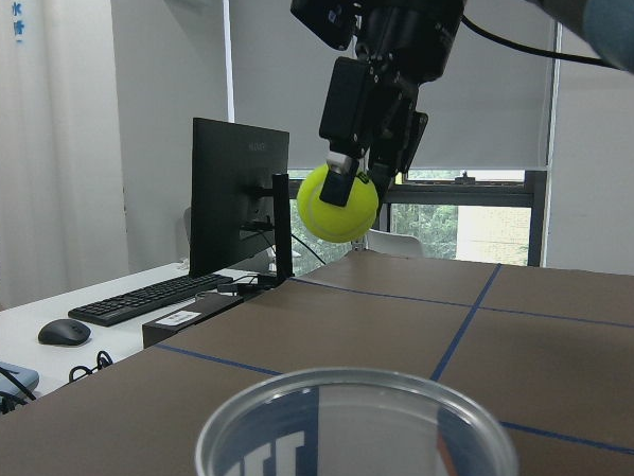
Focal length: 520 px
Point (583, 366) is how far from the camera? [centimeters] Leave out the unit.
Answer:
68.0
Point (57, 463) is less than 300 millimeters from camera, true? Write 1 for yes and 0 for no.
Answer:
0
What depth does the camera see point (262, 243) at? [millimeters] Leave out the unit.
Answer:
1538
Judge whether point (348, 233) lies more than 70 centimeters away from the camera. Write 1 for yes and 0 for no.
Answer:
0
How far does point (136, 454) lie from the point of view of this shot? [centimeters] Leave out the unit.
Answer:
53.0
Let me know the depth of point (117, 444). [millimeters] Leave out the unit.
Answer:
549
